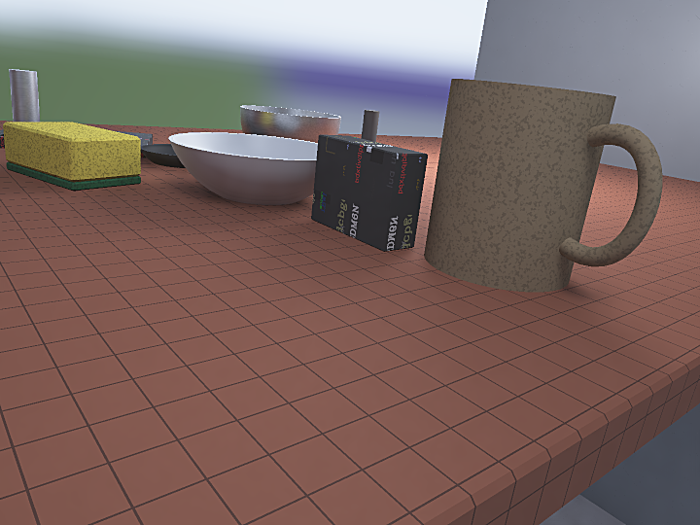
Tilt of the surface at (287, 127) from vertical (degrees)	7
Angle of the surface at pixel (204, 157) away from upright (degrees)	25
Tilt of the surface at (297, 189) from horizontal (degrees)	47
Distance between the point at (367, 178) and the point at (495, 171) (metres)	0.09
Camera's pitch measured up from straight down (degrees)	72
